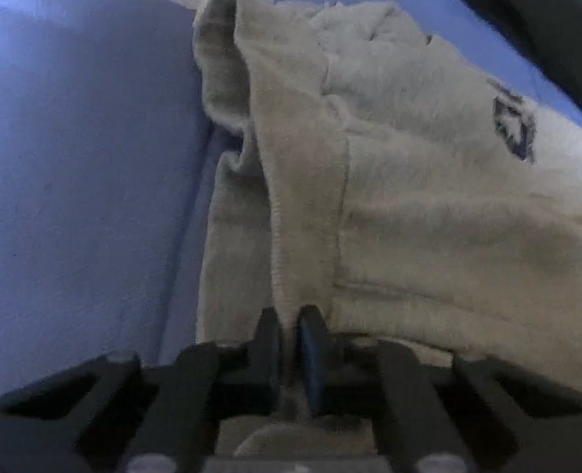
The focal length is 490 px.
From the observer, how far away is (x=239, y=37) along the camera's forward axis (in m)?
0.202

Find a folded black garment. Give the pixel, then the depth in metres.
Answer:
(541, 15), 0.381 metres

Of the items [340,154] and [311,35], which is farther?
[311,35]

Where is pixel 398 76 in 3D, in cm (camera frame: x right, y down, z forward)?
(5.4, -7.9, 23.2)

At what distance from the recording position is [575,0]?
0.416 m

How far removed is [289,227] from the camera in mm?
164

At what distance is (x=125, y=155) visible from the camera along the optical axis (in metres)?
0.186

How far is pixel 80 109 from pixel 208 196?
0.212 ft

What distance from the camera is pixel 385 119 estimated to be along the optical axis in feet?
0.727

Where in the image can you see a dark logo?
[514, 129]

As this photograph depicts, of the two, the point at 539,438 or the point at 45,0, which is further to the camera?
the point at 45,0

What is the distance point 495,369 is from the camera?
3.58 inches

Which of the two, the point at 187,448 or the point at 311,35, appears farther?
the point at 311,35

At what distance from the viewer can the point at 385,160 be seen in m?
0.199

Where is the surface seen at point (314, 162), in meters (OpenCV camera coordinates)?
(0.008, -0.027, 0.180)

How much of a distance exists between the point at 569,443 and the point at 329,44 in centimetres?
21.5

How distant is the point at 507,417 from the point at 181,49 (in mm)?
210

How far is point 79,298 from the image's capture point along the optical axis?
156 mm

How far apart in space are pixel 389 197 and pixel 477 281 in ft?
0.173
